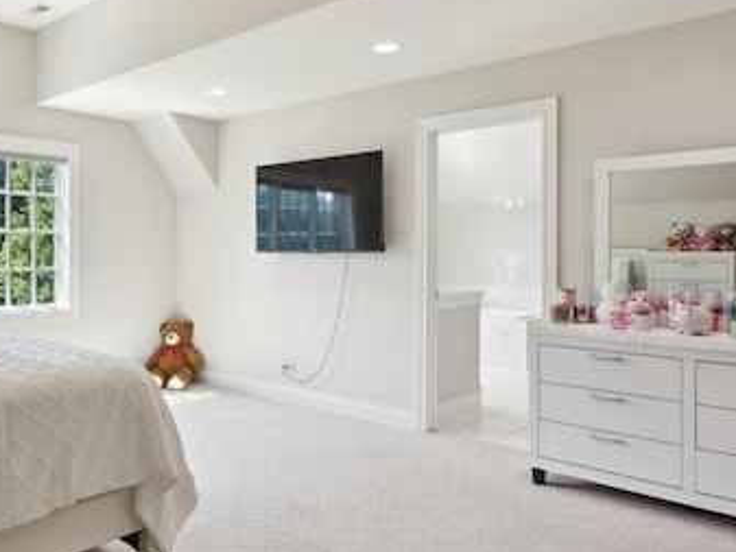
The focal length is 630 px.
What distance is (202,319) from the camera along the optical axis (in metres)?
5.38

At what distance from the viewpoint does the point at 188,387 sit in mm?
5223

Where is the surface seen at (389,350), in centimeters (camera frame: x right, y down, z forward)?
(12, 50, 436)

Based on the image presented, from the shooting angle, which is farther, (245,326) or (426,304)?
(245,326)

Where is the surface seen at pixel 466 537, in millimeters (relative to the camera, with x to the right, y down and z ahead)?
(375, 1057, 2662)

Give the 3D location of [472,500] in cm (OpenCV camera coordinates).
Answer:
(46, 104, 306)

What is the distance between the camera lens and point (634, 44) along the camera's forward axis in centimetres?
340

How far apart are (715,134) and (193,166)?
11.9 feet

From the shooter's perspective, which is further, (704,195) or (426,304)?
(426,304)

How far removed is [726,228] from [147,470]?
110 inches

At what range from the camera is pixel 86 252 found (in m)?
4.73

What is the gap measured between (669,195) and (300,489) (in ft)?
7.59

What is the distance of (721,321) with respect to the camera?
10.3 ft

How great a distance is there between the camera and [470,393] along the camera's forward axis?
485 cm

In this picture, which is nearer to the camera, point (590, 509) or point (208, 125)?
point (590, 509)

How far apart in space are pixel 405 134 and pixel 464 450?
203 centimetres

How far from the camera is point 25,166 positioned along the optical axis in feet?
14.6

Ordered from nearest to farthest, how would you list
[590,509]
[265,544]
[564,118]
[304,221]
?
[265,544] < [590,509] < [564,118] < [304,221]

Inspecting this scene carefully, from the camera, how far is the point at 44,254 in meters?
4.60

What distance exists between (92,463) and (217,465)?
144 centimetres

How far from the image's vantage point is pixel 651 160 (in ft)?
10.9

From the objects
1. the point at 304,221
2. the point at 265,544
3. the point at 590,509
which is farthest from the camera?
the point at 304,221

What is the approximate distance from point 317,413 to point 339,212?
1443mm
